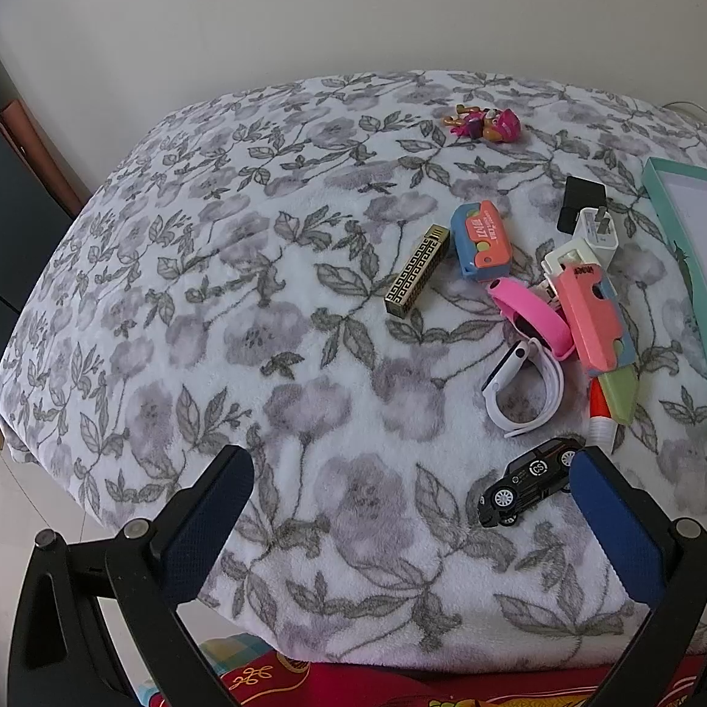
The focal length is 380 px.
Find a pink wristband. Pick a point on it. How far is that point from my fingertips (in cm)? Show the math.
Where the fingertips would meet: at (409, 440), depth ≈ 13.1 cm
Pink wristband: at (514, 301), depth ≈ 22.6 cm
Forward = object depth - fingertip depth = 22.6 - 13.1 = 9.5 cm
Right of the fingertips ≈ 6.5 cm
Down from the fingertips ≈ -6.0 cm
Total distance = sqrt(forward^2 + right^2 + down^2) = sqrt(9.5^2 + 6.5^2 + (-6.0)^2) = 13.0 cm
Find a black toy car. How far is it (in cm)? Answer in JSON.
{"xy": [541, 471], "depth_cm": 19.5}
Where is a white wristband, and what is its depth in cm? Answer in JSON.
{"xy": [524, 350], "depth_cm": 22.6}
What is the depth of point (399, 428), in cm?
24.5
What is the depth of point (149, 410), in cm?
27.1
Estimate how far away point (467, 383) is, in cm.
25.3
